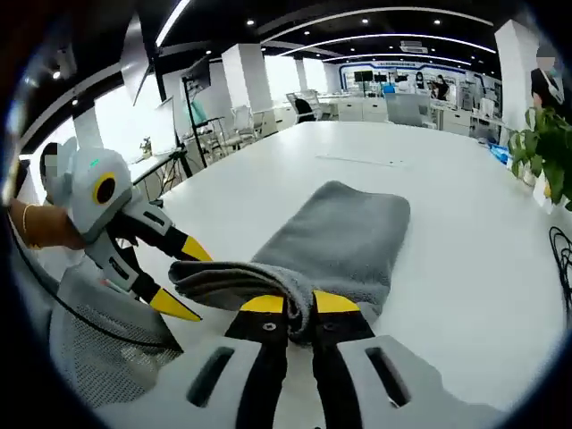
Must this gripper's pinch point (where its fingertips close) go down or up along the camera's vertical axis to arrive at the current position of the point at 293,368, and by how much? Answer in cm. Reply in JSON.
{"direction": "down", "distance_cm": 10.5}

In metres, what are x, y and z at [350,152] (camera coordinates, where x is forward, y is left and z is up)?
(0.580, -0.183, 0.187)

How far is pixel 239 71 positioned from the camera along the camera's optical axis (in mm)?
3684

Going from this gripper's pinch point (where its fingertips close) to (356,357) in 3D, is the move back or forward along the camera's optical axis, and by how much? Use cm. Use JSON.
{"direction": "back", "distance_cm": 8.0}

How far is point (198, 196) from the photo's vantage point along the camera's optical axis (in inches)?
20.59

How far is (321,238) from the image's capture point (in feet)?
0.936

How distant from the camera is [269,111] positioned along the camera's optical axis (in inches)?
154.96

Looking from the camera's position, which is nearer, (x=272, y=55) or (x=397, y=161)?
(x=397, y=161)

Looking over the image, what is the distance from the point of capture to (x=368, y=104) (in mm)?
2356

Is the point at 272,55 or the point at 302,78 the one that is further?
the point at 302,78

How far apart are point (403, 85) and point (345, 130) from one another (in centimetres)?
313.3

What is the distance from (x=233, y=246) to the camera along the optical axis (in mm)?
315

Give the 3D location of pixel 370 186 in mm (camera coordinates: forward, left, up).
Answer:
(392, -167, 51)

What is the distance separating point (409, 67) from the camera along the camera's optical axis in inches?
162.84

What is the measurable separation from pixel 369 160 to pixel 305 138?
39.4 centimetres

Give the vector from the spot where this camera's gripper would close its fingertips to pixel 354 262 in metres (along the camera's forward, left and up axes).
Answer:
(0.103, -0.066, -0.013)

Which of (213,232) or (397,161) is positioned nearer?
(213,232)

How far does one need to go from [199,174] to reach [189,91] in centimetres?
163.4

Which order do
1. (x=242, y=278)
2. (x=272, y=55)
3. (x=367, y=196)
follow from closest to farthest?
1. (x=242, y=278)
2. (x=367, y=196)
3. (x=272, y=55)

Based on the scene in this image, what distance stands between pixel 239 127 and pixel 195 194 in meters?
3.157

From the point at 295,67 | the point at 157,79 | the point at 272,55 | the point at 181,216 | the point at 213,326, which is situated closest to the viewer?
the point at 213,326

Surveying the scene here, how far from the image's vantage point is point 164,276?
0.271m

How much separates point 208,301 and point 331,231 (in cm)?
20.2

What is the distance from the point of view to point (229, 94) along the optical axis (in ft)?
13.787

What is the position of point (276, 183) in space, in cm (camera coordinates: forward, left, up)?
(48.2, 4.6, 6.7)

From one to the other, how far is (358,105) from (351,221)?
9.425ft

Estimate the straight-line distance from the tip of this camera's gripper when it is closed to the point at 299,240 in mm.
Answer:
160
